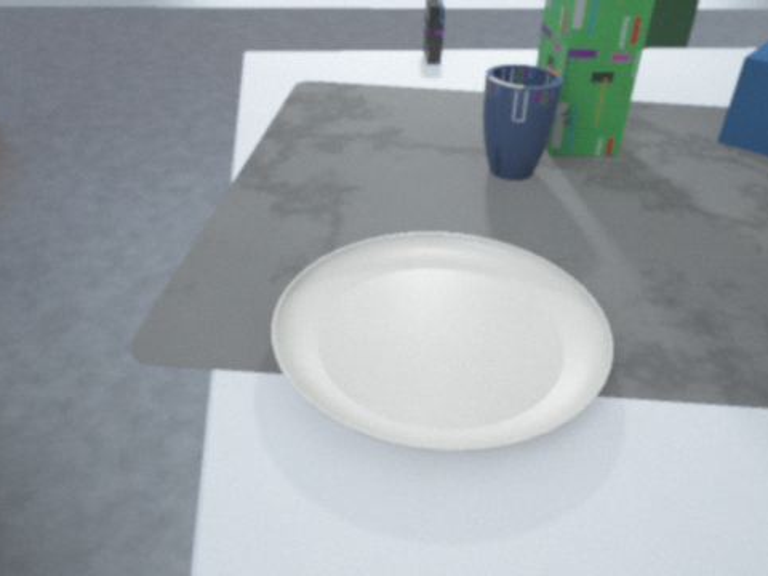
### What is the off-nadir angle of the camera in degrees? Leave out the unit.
54

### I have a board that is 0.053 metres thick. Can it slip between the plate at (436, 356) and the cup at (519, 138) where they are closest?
yes

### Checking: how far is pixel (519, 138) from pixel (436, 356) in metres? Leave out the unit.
0.202

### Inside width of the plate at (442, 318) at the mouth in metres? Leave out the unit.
0.162

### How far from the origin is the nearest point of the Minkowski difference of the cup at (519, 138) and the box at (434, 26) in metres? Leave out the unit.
0.230

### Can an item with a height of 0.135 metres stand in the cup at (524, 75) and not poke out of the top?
no

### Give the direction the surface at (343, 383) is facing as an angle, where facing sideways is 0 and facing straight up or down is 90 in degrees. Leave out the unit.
88

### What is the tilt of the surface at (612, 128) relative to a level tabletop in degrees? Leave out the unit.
90

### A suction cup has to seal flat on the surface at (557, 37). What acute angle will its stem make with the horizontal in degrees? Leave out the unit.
0

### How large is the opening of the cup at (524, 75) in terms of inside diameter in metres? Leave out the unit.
0.045

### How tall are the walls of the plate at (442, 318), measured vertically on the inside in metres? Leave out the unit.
0.012

